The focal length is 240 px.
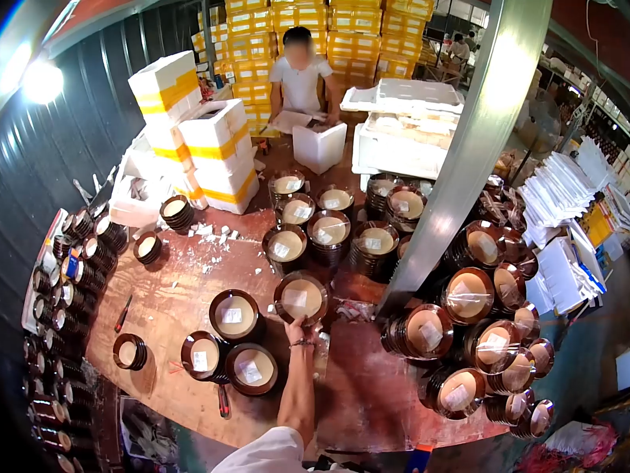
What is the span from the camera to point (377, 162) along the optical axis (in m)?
1.059

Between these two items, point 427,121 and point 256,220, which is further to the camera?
point 256,220

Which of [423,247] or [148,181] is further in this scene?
[148,181]

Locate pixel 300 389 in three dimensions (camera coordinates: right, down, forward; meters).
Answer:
(-0.046, 0.379, 0.515)

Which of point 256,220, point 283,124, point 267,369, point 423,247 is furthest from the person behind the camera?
point 283,124

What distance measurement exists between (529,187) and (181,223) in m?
2.575

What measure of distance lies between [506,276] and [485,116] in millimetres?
596

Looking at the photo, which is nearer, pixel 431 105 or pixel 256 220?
pixel 431 105

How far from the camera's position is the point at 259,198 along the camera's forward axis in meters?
1.296

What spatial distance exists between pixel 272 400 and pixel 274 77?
182.7 centimetres

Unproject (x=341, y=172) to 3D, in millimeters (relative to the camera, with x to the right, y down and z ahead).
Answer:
(156, -383, 1415)

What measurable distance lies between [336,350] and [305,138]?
3.398 feet

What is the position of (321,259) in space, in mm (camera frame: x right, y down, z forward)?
(24, 87, 904)

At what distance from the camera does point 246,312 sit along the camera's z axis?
30.23 inches

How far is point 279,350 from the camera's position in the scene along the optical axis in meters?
0.816

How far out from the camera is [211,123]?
0.802 m

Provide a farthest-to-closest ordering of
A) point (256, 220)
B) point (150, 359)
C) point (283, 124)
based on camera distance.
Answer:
point (283, 124) > point (256, 220) > point (150, 359)

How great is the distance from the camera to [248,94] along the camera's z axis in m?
1.985

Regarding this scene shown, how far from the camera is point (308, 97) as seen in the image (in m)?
1.548

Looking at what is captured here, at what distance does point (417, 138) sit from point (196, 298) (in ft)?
4.019

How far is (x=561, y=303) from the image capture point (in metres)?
1.109

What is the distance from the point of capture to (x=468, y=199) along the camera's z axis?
0.369 m

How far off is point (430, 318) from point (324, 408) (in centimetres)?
48.6
